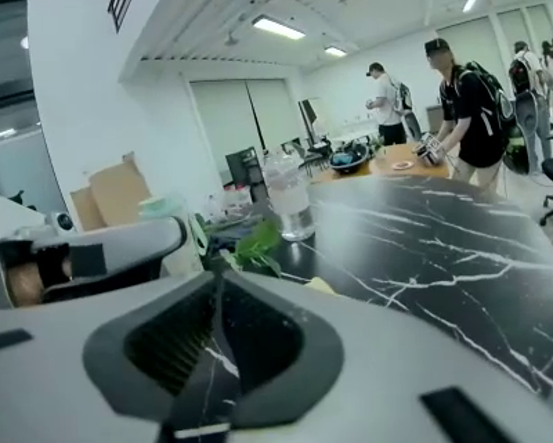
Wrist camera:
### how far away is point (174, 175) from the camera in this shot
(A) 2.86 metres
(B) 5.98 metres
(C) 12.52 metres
A

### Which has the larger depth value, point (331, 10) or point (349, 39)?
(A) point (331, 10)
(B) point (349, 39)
B

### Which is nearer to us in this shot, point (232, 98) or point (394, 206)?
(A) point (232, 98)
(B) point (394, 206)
B

